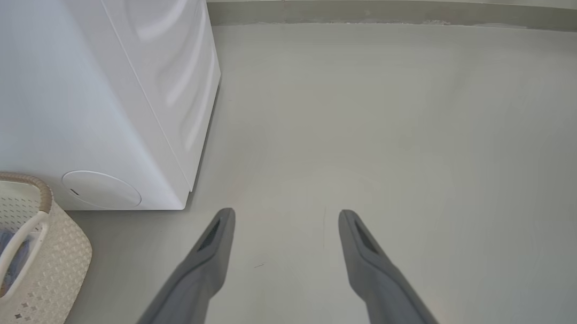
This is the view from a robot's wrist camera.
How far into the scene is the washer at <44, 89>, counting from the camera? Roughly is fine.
roughly 216 mm
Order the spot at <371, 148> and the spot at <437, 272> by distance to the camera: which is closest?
the spot at <437, 272>
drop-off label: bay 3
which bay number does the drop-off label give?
Bay 3
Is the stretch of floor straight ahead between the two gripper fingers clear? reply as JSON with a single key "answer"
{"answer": "yes"}
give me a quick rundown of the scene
The camera looks down at a mostly empty grey floor, with two dark gripper fingers at the bottom. A white appliance that looks like a washing machine stands at the upper left, with part of a woven-look basket below it. A low raised strip runs along the far edge of the floor.
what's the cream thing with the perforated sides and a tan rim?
It looks like a plastic laundry basket.
